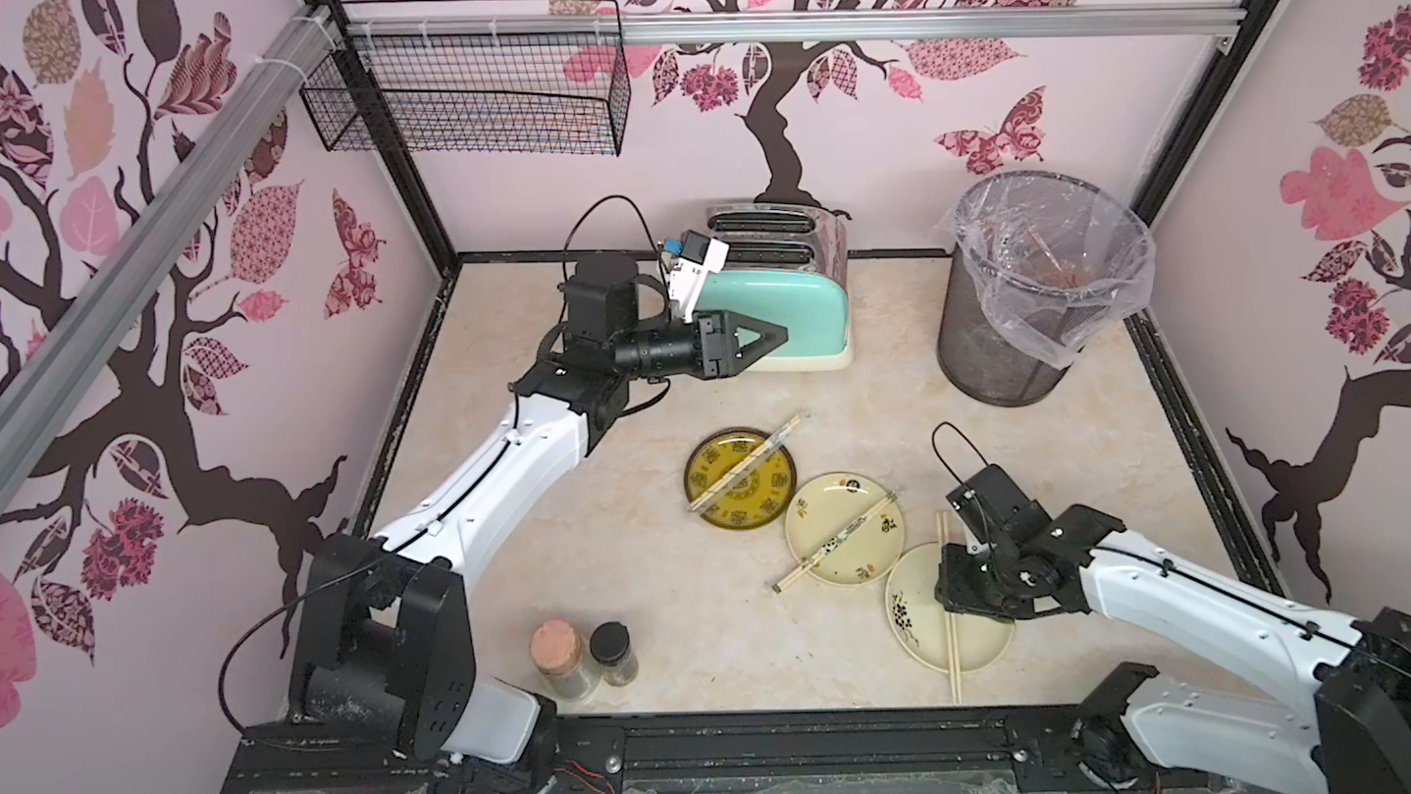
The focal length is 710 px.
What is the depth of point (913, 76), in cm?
104.2
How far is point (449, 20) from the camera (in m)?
0.927
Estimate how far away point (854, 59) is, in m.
1.016
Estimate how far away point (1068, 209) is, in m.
0.968
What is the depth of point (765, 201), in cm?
119.5
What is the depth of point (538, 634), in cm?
73.3
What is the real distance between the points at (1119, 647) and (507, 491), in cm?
73.3
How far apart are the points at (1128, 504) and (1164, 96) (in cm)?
61.8
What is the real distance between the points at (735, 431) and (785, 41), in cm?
55.1
